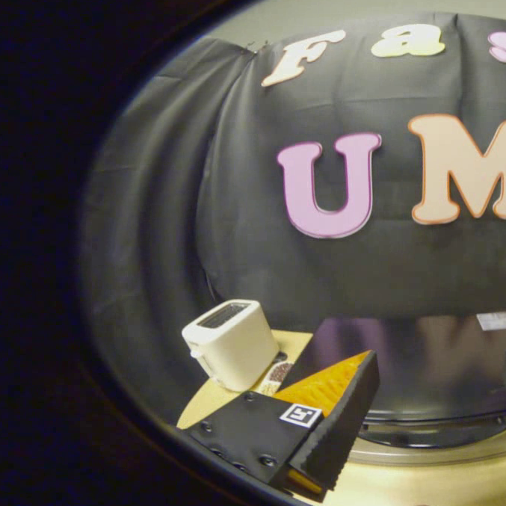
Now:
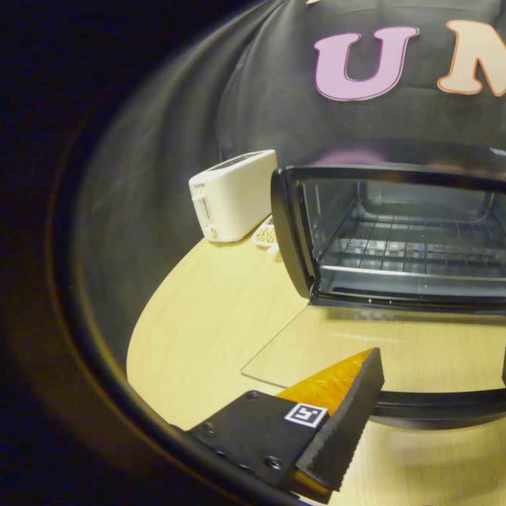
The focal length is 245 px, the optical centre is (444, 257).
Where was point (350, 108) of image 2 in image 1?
[329, 245]
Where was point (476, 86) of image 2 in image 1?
[453, 210]
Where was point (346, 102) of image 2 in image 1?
[323, 239]
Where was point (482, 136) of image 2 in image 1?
[468, 267]
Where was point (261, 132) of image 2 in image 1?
[244, 268]
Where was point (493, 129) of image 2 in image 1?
[479, 256]
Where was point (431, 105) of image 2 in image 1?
[410, 239]
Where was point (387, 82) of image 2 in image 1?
[360, 215]
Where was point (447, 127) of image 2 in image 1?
[431, 260]
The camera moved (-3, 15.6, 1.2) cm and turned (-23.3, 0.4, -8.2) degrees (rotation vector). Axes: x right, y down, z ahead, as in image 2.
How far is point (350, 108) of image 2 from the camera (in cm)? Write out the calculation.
In image 1: (329, 245)
Lens distortion: too large to triangulate
Depth: about 50.3 cm
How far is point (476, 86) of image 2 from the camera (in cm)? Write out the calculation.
In image 1: (453, 210)
Lens distortion: too large to triangulate
Depth: about 49.3 cm
